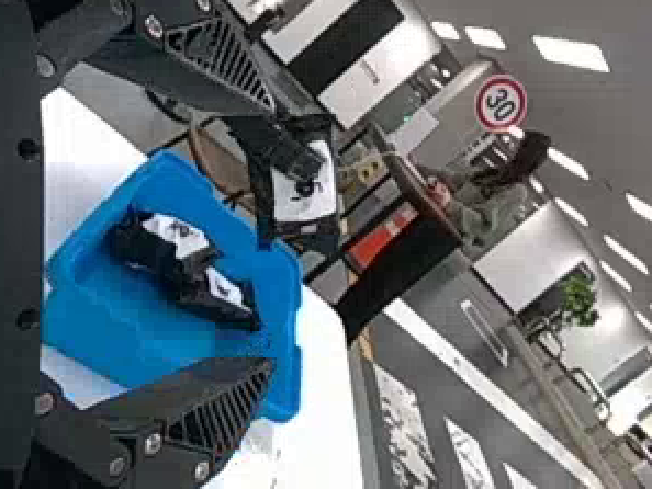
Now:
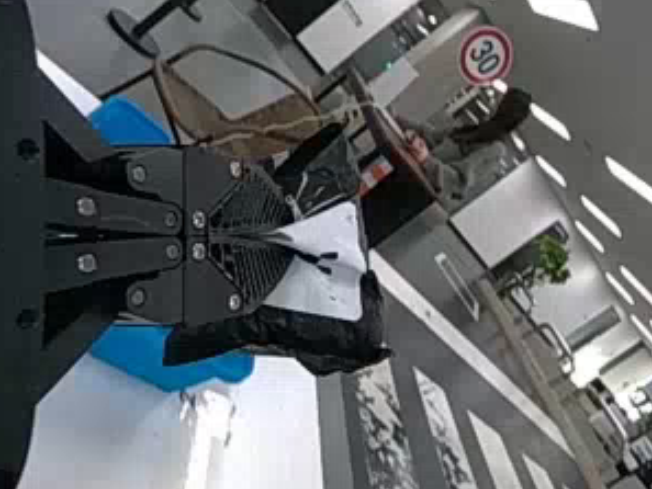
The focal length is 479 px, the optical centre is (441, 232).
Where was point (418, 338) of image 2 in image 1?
[446, 385]
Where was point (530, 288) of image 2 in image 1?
[558, 332]
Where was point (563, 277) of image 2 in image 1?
[591, 319]
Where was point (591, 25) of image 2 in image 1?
[603, 67]
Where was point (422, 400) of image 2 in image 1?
[456, 452]
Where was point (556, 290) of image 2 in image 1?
[585, 333]
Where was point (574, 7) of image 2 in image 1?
[584, 53]
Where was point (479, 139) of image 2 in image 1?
[500, 181]
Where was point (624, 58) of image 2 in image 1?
[638, 96]
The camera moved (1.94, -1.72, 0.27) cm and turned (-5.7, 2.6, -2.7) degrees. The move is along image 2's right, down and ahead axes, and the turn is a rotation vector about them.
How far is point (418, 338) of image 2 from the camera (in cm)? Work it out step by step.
Match in image 1: (446, 385)
Lens distortion: small
Corrected for the turn = (446, 385) rotated by (5.7, -2.6, 2.7) degrees = (418, 334)
Shift in y = 334 - 338 = -4 px, too small to triangulate
Depth ~ 397.0 cm
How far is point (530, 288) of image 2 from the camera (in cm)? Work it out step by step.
Match in image 1: (558, 332)
Lens distortion: small
Corrected for the turn = (558, 332) rotated by (5.7, -2.6, 2.7) degrees = (530, 287)
Shift in y = 287 - 288 = -1 px, too small to triangulate
Depth ~ 801.7 cm
